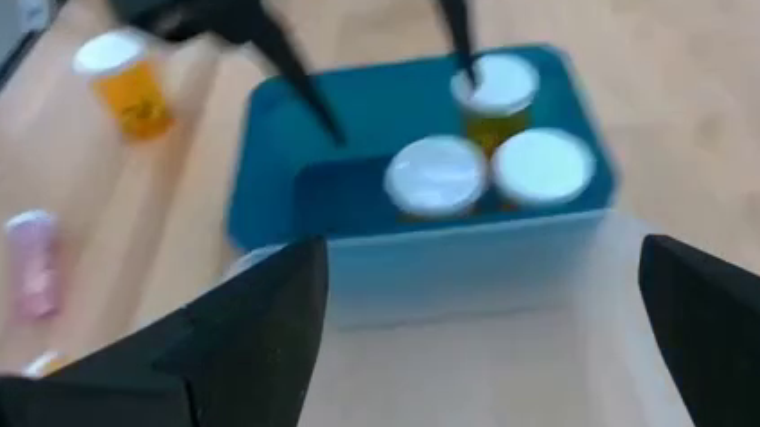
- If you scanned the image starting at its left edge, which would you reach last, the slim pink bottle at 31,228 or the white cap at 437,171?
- The white cap
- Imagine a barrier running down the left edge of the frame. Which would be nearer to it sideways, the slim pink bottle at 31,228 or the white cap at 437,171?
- The slim pink bottle
